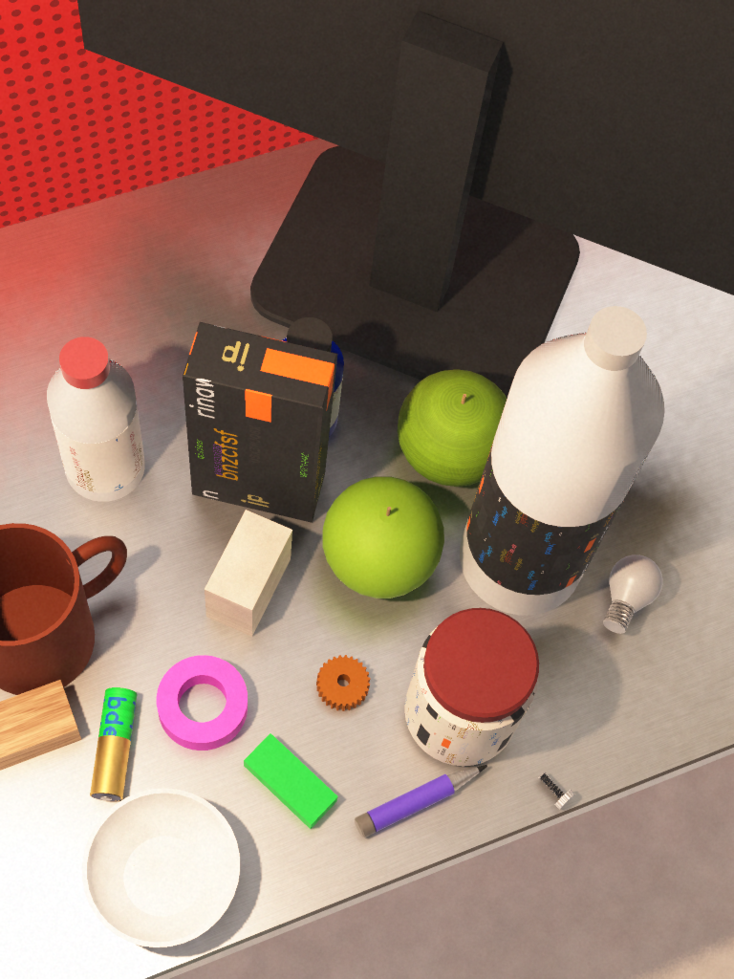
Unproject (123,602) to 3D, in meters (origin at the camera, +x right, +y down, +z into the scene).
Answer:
(-0.166, 0.077, 1.040)

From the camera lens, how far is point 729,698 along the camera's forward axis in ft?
3.420

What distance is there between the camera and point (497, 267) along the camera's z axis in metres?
1.164

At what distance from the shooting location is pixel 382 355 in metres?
1.124

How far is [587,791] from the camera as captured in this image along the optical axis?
1008mm

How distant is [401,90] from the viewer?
3.091 feet

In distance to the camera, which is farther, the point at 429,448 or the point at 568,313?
the point at 568,313

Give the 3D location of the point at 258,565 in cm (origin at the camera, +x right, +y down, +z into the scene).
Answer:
(-7.1, 5.0, 100.3)

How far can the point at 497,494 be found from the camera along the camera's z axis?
933 mm

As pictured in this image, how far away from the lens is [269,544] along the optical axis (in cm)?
101.0

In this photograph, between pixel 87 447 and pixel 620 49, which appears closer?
pixel 620 49

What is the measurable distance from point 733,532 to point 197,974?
31.14 inches

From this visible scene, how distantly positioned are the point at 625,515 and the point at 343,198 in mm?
329

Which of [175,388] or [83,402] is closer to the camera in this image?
[83,402]

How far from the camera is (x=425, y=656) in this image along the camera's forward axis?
0.925 metres

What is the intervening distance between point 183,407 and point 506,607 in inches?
10.80

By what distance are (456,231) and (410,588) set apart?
25.0 centimetres
